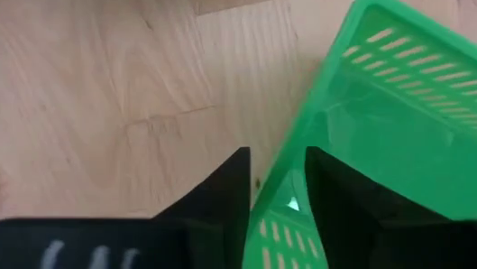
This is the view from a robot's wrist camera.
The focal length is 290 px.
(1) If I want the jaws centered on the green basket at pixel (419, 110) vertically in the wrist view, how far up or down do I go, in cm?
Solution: Up: 0.5 cm.
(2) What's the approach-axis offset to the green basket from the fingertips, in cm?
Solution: 3.7 cm.
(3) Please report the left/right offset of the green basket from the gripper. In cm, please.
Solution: Right: 7.3 cm.
